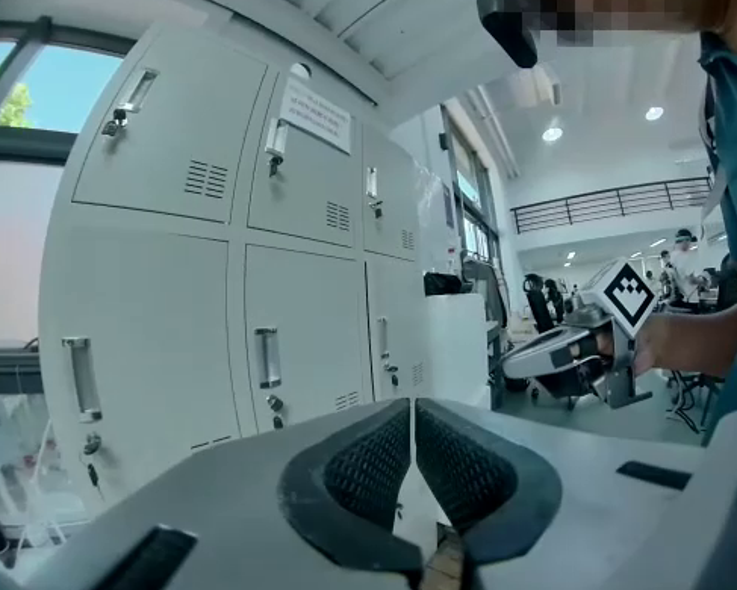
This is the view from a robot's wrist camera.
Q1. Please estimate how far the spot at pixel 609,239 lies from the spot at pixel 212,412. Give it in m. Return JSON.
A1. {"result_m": 7.20}

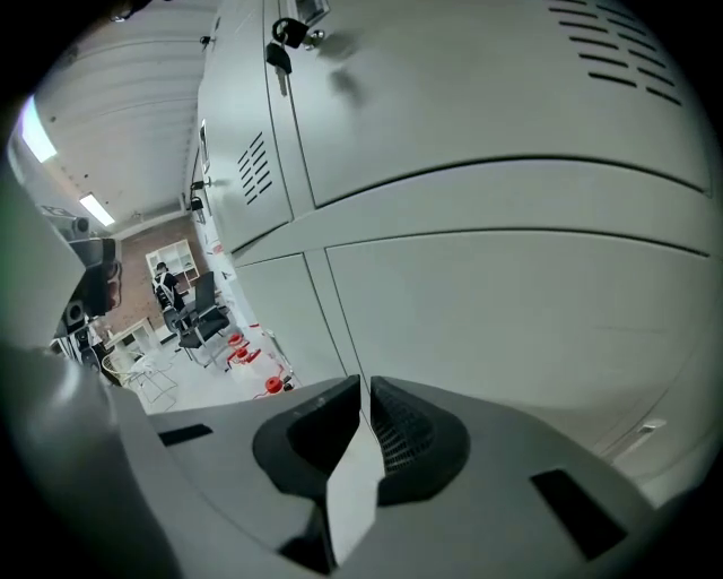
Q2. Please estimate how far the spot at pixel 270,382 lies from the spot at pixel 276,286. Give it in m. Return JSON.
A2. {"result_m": 0.53}

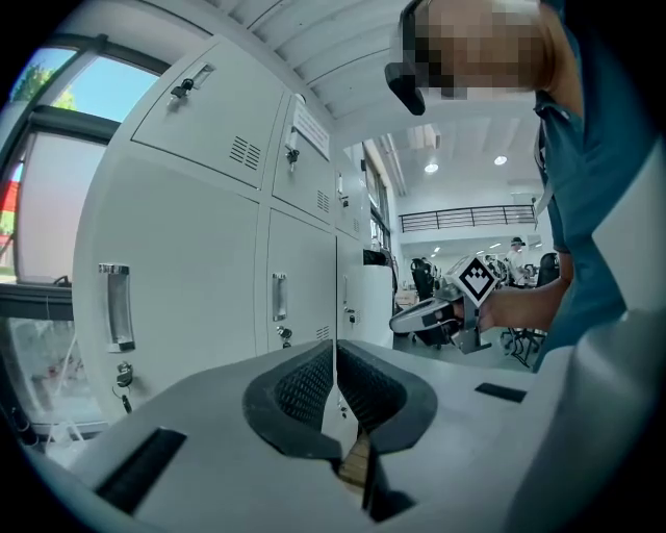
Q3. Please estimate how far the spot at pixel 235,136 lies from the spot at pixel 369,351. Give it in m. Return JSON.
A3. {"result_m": 0.43}

